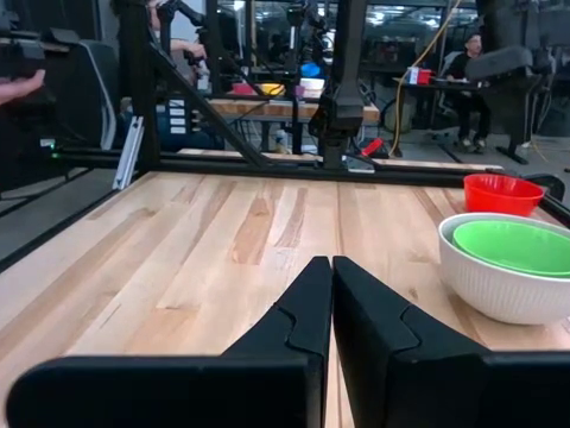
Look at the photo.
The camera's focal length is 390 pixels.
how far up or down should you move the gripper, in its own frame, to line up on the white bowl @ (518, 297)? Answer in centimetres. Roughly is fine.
12 cm down

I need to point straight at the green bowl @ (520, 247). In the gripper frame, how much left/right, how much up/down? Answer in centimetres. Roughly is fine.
22 cm to the right and 12 cm down

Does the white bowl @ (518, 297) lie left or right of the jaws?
right

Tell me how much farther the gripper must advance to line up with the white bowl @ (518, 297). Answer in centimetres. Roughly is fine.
approx. 18 cm

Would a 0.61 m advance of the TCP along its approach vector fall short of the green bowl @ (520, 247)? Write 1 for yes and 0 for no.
0

